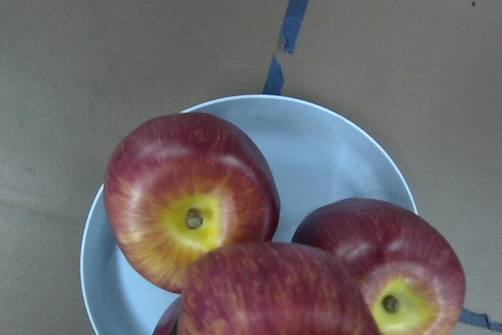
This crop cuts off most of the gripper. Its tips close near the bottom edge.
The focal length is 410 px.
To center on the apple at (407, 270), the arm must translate right.
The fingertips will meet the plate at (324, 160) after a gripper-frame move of 4cm to the right, 6cm up and 7cm forward.
